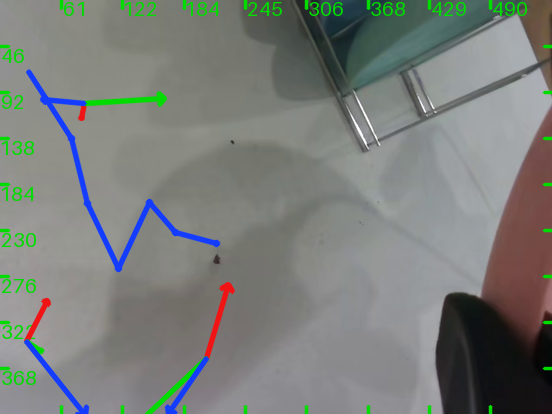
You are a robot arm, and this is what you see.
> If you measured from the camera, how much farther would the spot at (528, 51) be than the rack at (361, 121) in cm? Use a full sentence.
The difference in camera distance, the spot at (528, 51) minus the rack at (361, 121), is 23.0 cm.
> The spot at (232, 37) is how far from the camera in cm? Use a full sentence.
Along the camera's viewing axis, the spot at (232, 37) is 29.7 cm out.
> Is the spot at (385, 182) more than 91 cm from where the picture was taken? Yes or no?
No
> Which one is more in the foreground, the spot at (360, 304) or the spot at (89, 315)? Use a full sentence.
In this photo, of the spot at (360, 304) and the spot at (89, 315), the one closer to the camera is the spot at (89, 315).
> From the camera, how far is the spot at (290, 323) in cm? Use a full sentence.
The spot at (290, 323) lies at roughly 28.4 cm from the camera.
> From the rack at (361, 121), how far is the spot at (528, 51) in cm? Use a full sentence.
The vector from the rack at (361, 121) to the spot at (528, 51) has a length of 33.8 cm.
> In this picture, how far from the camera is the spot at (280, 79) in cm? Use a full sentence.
The spot at (280, 79) is at a depth of 31.7 cm.
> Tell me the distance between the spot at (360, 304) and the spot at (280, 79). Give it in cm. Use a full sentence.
The Euclidean distance from the spot at (360, 304) to the spot at (280, 79) measures 14.5 cm.
